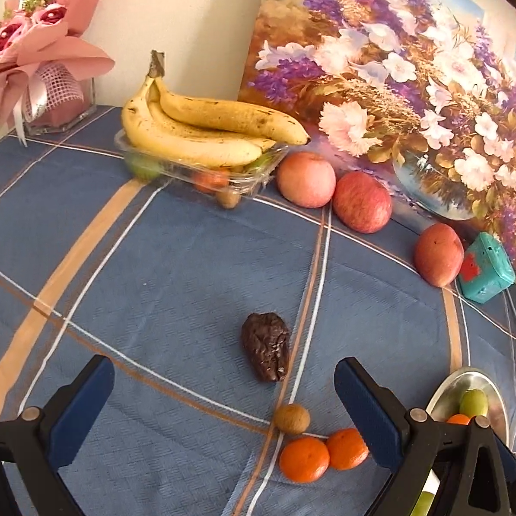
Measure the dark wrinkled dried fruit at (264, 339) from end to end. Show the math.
Actual size ~ 5.1 cm
Edges: (264, 380), (265, 313)
Size in pixels = sqrt((265 - 264)**2 + (380 - 313)**2) = 67 px
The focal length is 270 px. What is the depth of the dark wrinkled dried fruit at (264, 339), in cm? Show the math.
Distance from the camera = focal length * actual size / size in pixels = 270 * 5.1 / 67 = 20.6 cm
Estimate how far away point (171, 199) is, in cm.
28.5
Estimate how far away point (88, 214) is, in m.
0.26
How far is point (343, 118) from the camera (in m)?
0.27
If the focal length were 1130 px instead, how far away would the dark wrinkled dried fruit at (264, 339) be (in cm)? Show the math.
Distance from the camera = focal length * actual size / size in pixels = 1130 * 5.1 / 67 = 86.0 cm
